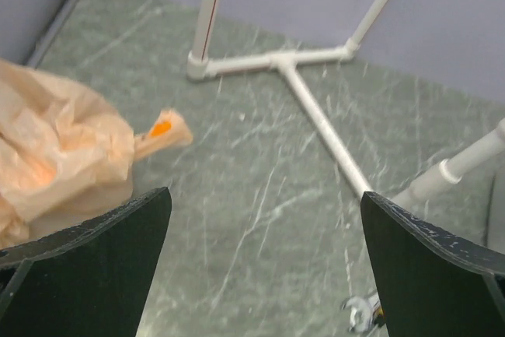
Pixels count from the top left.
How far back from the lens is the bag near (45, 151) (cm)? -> Approximately 26.5 cm.
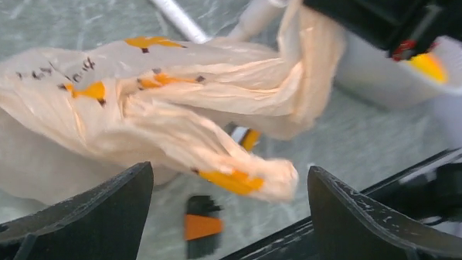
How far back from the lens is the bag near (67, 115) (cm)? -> Approximately 20.2 cm.
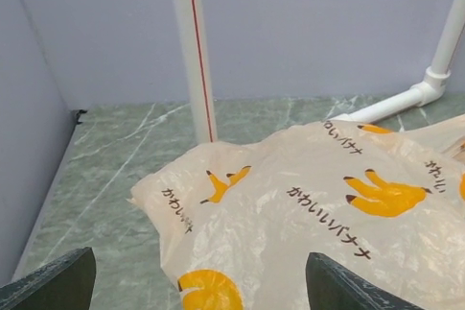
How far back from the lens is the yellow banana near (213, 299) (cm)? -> Approximately 29.2 cm.
